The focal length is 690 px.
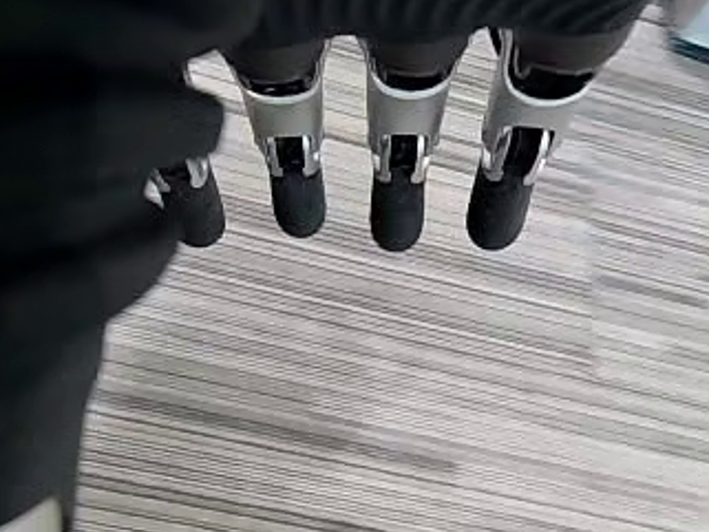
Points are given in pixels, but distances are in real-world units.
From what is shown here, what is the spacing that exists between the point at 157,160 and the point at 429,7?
39 millimetres

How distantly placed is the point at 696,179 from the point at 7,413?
33.56 inches

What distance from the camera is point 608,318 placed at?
2.242ft

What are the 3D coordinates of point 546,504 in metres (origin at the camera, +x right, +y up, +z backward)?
(0.165, -0.204, -0.577)

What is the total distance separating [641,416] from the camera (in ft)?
2.10

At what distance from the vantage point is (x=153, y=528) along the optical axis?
1.648 feet

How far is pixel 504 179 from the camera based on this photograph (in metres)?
0.17

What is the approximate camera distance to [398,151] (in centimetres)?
17.8

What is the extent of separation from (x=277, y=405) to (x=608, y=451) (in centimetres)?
30.1

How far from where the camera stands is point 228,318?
59.7cm

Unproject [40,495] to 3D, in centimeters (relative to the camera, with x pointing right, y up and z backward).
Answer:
(-2.8, -2.1, -6.0)

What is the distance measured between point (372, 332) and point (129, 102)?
1.872ft

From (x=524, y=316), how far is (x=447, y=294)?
78mm

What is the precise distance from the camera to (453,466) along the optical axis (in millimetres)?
576

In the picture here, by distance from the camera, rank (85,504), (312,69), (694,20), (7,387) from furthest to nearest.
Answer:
(694,20) → (85,504) → (312,69) → (7,387)

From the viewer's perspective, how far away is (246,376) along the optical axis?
576mm

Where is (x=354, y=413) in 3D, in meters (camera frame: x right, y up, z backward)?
(0.000, -0.127, -0.581)

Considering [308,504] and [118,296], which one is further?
[308,504]

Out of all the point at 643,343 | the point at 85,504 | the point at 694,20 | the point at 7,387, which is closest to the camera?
the point at 7,387

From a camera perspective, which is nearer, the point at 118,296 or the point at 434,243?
the point at 118,296

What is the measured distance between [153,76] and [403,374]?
56.3 centimetres

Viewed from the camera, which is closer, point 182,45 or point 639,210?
point 182,45

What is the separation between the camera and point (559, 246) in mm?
713
